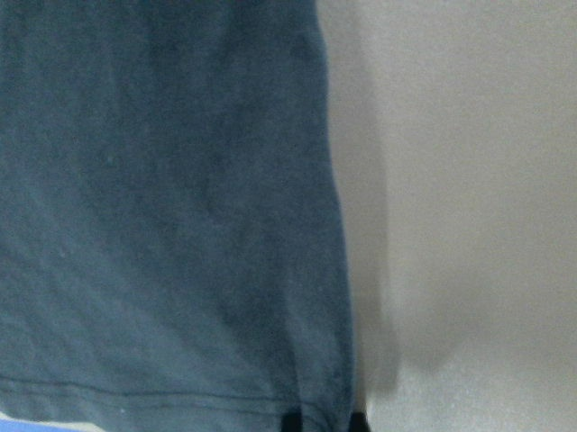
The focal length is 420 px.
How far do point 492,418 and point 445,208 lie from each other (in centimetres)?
7.6

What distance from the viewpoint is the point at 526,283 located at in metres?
0.123

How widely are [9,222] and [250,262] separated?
9.4cm

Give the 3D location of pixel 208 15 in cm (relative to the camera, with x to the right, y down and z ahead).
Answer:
(-2.3, -5.6, 11.7)

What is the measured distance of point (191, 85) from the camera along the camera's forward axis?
125 millimetres

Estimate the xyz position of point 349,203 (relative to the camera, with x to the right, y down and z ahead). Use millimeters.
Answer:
(18, -3, 128)

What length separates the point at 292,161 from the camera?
4.94 inches

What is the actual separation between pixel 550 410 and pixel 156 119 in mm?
157

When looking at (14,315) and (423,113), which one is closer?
(423,113)

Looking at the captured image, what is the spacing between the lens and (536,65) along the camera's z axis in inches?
4.15

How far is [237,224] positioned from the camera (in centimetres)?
13.4

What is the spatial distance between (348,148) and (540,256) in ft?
0.208

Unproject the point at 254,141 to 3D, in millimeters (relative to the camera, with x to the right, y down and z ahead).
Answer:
(-11, -22, 126)

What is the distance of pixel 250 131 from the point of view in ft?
0.411

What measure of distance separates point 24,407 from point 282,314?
13.5cm

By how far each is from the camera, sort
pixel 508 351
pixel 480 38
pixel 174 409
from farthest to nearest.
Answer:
pixel 174 409, pixel 508 351, pixel 480 38

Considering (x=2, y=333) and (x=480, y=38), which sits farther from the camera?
(x=2, y=333)

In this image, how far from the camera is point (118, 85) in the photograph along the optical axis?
131mm

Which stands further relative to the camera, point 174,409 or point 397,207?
point 174,409

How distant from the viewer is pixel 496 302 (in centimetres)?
12.7

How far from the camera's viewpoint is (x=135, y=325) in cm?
15.3

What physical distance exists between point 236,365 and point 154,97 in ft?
0.312

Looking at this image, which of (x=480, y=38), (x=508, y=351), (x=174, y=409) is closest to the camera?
(x=480, y=38)
